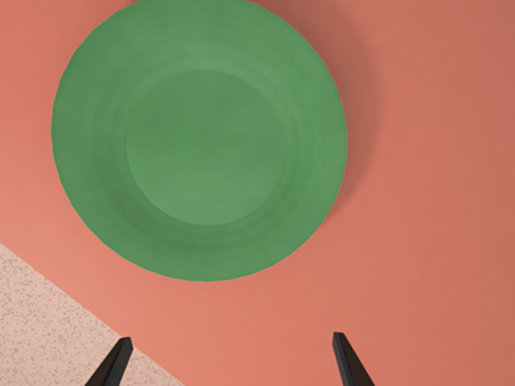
(1) How far must the jaws travel forward to reach the level of pixel <504, 195>? Give it in inches.
Solution: 8.1 inches.
(2) My fingers vs the plate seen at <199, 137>: how far apart, left to right? Give it in inches.
Solution: Left: 1.6 inches.
(3) Report the distance the plate lies ahead of the fingertips along the gripper's heading. Give it in inches.
Solution: 7.5 inches.
(4) How far forward of the tool tip is pixel <482, 235>, along the tool axis? Give it in inches.
Solution: 7.9 inches.
(5) Hey, is pixel <512, 281> within 31 inches of your fingertips right now? Reply YES or NO.
Solution: YES.
(6) Find the left/right offset of pixel <482, 235> relative to the tips of the gripper. Give it in inches.
Solution: Right: 10.6 inches.
(7) If you want to line up with pixel <504, 195>, is it a left or a right move?
Solution: Right.
